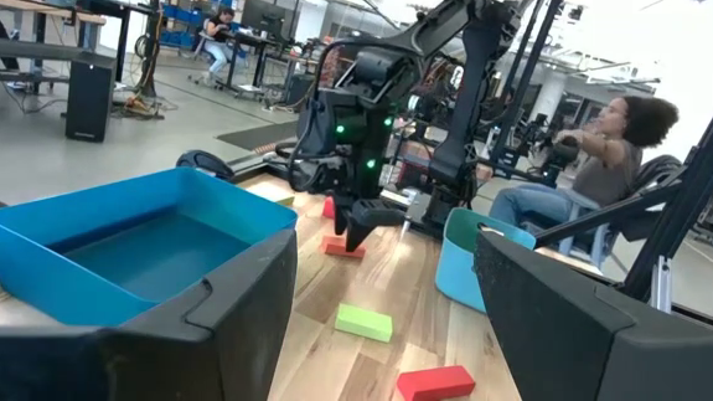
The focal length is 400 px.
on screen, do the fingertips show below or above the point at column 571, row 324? Above
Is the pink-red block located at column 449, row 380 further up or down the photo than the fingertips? Down
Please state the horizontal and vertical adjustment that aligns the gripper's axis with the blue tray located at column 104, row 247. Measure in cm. Left by 28.9 cm, down by 16.3 cm
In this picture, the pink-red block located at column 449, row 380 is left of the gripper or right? Right
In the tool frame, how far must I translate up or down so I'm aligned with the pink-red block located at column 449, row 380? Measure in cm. Down by 25.3 cm
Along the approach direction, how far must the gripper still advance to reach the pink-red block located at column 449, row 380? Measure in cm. 19.7 cm
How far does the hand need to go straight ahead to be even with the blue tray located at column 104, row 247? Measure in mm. 290 mm
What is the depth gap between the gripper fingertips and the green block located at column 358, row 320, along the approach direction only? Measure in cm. 25.8 cm
